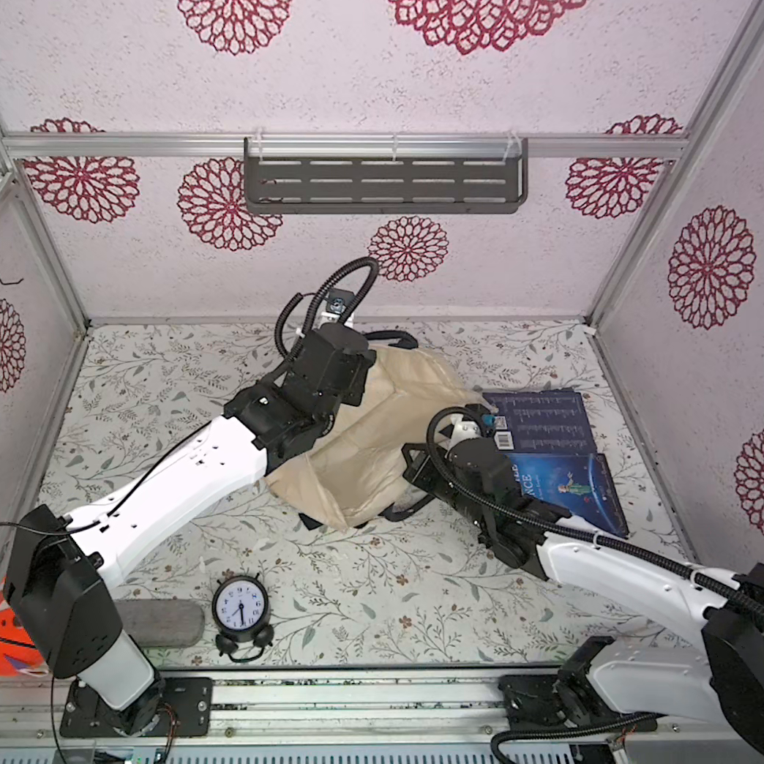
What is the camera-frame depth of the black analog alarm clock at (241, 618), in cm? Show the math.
Edge pixels: (215, 620), (267, 616)
Actual size ≈ 7.7 cm
Apparent size = √((267 − 215)² + (620 − 616)²) = 52 px
Focal length ≈ 540 px
Distance from the camera = focal length × actual size ÷ apparent size = 540 × 7.7 ÷ 52 = 80.0 cm
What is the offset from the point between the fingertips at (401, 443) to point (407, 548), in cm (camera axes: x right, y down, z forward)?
1.8, 18.0, 4.7
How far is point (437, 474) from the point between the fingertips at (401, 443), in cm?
19.5
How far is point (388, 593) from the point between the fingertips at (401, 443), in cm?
23.7
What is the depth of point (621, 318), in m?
1.218
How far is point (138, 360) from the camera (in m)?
1.169
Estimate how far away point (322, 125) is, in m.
0.939
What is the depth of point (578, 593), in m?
0.859
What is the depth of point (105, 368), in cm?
115.4
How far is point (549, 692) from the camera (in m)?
0.757
